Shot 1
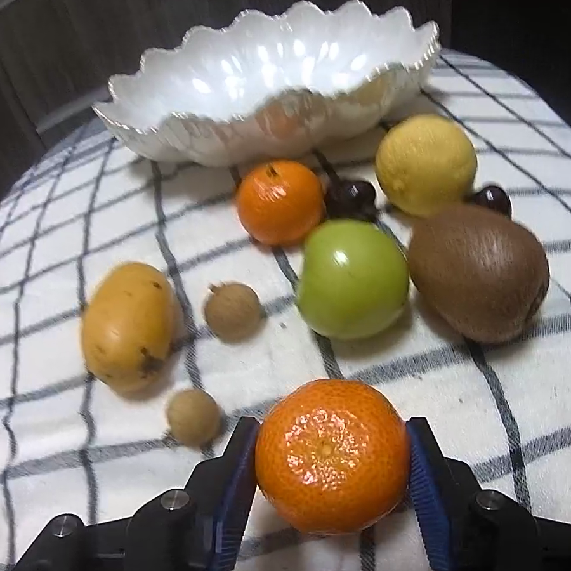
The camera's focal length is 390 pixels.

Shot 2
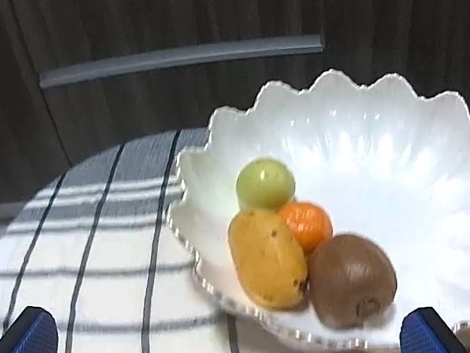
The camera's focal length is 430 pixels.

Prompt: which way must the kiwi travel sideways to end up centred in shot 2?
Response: left

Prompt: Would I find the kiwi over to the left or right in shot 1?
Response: right

